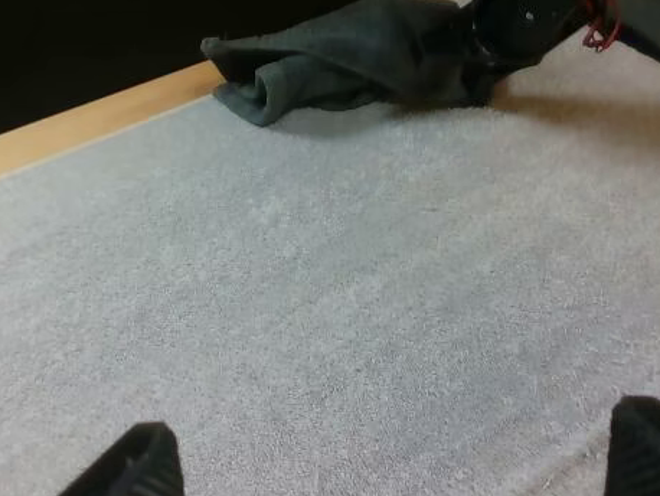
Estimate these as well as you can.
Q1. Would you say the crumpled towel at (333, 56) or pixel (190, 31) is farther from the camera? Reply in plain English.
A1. Comparing pixel (190, 31) and the crumpled towel at (333, 56), the more distant object is pixel (190, 31).

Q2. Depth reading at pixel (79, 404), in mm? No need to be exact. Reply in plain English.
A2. Pixel (79, 404) lies at roughly 508 mm from the camera.

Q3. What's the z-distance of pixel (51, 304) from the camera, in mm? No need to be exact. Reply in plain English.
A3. Looking through the camera, pixel (51, 304) is about 564 mm away.

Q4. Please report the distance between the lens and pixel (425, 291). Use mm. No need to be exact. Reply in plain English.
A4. The z-distance from the camera to pixel (425, 291) is 573 mm.

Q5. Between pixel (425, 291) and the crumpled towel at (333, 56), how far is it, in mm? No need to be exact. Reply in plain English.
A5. Measured point to point, the crumpled towel at (333, 56) and pixel (425, 291) are 226 mm apart.

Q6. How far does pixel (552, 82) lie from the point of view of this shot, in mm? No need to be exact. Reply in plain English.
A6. Pixel (552, 82) lies at roughly 755 mm from the camera.

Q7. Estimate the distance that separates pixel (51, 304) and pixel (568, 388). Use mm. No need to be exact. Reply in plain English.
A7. The 3D distance between pixel (51, 304) and pixel (568, 388) comes to 324 mm.

